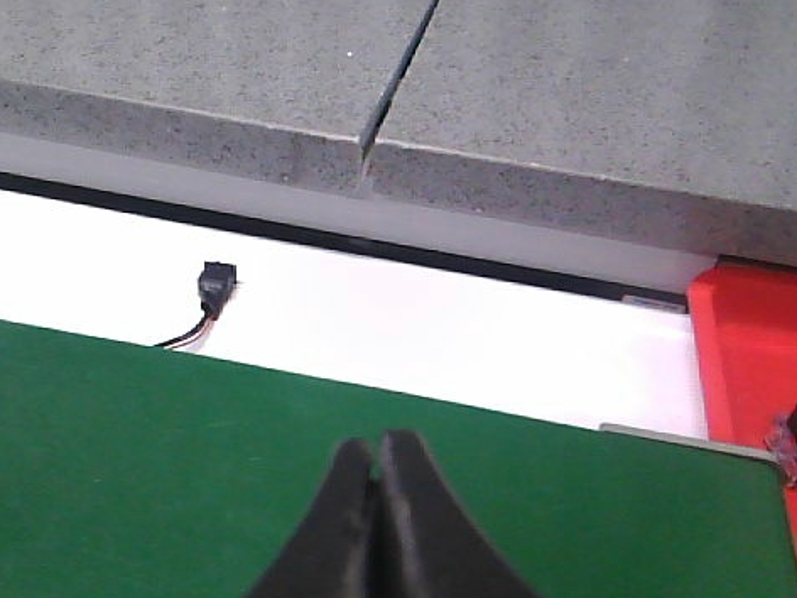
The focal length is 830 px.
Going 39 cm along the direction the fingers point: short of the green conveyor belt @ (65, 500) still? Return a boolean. False
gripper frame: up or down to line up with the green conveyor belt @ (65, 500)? Shift down.
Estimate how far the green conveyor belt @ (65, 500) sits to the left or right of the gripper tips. Around 12.4 cm left.
